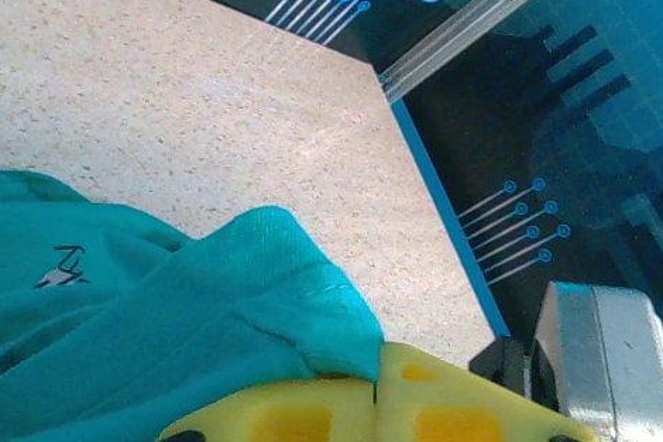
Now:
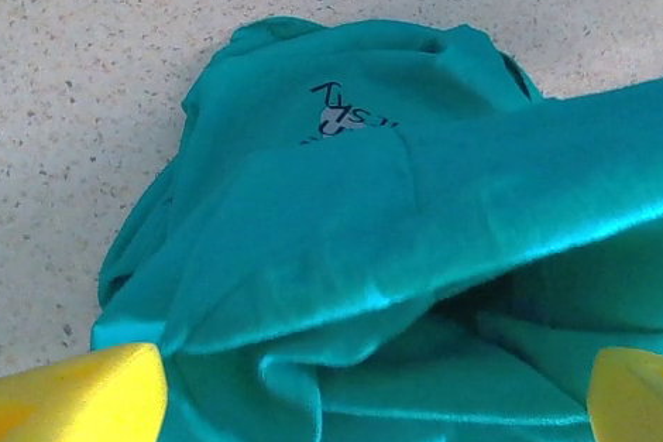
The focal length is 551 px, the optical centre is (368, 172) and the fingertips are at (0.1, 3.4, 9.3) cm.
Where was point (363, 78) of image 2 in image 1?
[106, 252]
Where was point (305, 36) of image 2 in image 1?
[65, 202]
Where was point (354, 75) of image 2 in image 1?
[100, 247]
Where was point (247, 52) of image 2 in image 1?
[3, 200]
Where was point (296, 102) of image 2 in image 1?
[35, 254]
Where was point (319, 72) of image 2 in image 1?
[69, 235]
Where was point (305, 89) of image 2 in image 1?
[50, 245]
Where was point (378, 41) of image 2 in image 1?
[130, 228]
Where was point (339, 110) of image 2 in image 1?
[66, 275]
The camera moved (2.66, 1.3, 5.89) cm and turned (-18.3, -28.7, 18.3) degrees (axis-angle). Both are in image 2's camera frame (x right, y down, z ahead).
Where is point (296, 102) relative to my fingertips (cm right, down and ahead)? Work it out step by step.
Same point in image 1: (35, 254)
Lens distortion: too large to triangulate
Estimated depth ≈ 29.9 cm
Right of the camera = (x - centre x) · depth / focal length = (296 - 368) · 29.9 / 551 = -3.9 cm
Down from the camera = (y - centre y) · depth / focal length = (102 - 172) · 29.9 / 551 = -3.8 cm
Offset = (right, down, depth) - fingertips = (-3.9, -3.8, 29.9) - (0.1, 3.4, 9.3) = (-4.0, -7.2, 20.6) cm
Would closing now pinch that exact spot? no
